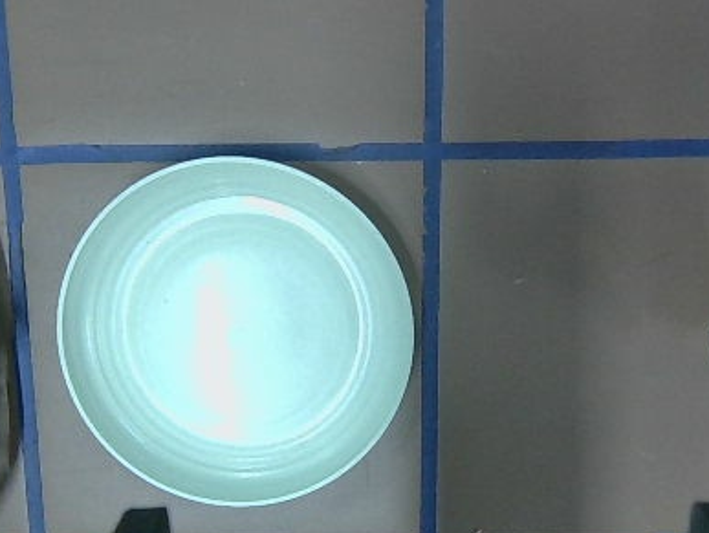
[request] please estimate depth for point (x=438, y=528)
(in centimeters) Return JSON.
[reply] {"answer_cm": 51.4}
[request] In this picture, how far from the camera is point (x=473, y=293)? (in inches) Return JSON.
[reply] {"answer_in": 19.5}
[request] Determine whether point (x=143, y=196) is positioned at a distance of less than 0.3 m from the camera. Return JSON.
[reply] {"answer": false}
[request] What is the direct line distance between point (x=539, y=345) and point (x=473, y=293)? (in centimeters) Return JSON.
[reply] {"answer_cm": 5.0}
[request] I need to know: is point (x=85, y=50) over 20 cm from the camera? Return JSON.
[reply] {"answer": true}
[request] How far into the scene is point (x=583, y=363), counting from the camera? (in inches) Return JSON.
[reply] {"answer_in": 19.6}
